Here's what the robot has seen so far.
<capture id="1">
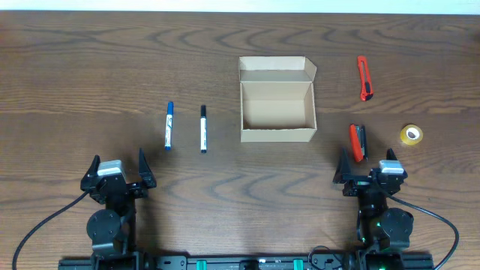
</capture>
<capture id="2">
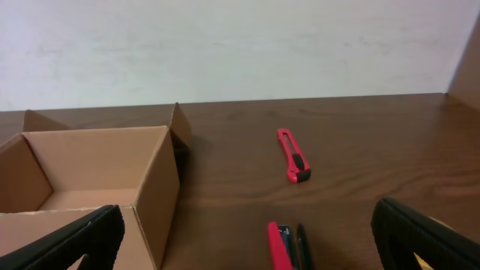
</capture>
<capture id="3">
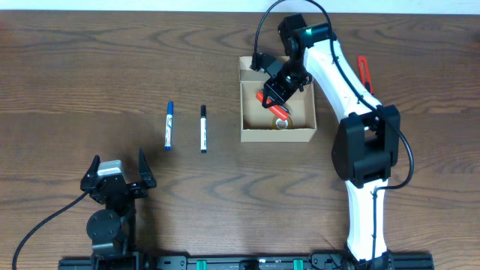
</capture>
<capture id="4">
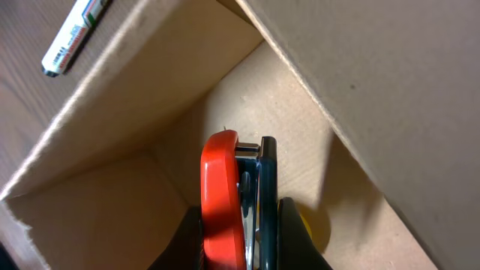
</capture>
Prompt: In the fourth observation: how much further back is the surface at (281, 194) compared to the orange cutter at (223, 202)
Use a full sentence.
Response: Along the viewing axis, the surface at (281, 194) lies beyond the orange cutter at (223, 202) by 9.8 cm.

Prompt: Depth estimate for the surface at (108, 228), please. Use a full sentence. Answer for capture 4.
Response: The surface at (108, 228) has a depth from the camera of 14.3 cm.

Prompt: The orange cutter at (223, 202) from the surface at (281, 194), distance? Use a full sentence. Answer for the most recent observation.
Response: As the crow flies, the orange cutter at (223, 202) to the surface at (281, 194) is 10.7 cm.

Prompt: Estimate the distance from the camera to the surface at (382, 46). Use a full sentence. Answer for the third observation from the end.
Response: The camera is separated from the surface at (382, 46) by 56.3 cm.

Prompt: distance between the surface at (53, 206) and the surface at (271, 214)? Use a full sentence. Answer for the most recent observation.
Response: From the surface at (53, 206) to the surface at (271, 214) it is 12.0 cm.

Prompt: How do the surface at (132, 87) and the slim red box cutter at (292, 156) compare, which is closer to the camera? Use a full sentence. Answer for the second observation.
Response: Of the two, the surface at (132, 87) and the slim red box cutter at (292, 156), the one nearest the camera is the slim red box cutter at (292, 156).

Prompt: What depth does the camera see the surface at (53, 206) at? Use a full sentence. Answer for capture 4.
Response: The range from the camera to the surface at (53, 206) is 12.6 cm.

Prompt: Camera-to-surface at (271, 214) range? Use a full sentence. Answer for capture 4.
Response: The surface at (271, 214) is at a depth of 7.2 cm.

